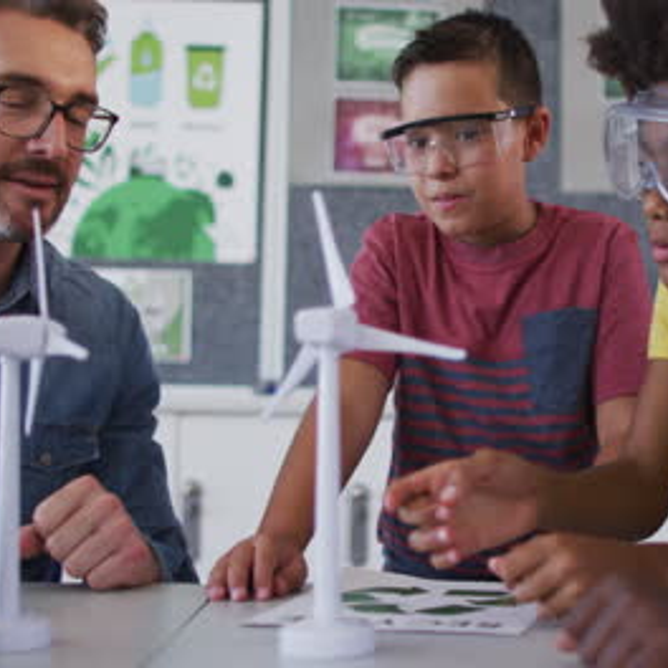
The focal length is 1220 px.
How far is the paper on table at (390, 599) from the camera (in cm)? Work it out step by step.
Edges: (260, 612), (536, 621)
Physical size ≈ 24.4 cm
Size in the image = √((536 − 260)² + (621 − 612)²) = 276 px
Distance = focal length × physical size ÷ size in the image = 1220 × 24.4 ÷ 276 = 107.9 cm
